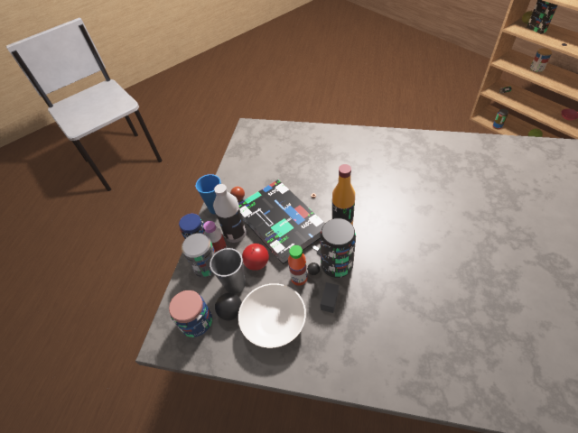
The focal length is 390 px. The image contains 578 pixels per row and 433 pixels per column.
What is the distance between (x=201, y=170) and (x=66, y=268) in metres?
0.98

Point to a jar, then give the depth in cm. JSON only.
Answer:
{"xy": [190, 313], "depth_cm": 87.6}

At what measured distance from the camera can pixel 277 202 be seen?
1.14m

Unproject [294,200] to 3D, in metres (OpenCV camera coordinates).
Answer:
(0.017, -0.046, 1.140)

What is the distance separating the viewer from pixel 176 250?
7.229 ft

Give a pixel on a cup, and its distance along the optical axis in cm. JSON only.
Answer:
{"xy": [227, 266], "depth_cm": 100.1}

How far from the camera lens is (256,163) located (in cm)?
129.5

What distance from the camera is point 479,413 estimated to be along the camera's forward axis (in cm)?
79.3

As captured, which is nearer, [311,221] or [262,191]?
[311,221]

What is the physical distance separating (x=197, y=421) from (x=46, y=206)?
173.0cm

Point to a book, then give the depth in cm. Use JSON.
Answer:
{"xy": [281, 219], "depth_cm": 110.1}

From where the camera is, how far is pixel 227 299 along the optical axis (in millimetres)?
924

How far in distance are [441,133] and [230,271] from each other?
0.85m

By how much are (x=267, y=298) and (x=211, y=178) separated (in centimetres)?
39.5

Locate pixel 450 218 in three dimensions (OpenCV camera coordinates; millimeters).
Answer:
(455, 6, 1094)

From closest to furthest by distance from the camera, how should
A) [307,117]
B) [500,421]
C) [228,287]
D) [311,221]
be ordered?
[500,421]
[228,287]
[311,221]
[307,117]

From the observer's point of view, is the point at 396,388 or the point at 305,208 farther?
the point at 305,208

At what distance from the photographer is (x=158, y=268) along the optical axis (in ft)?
7.02

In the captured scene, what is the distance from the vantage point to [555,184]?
1139 mm

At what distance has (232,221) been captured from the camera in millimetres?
1031
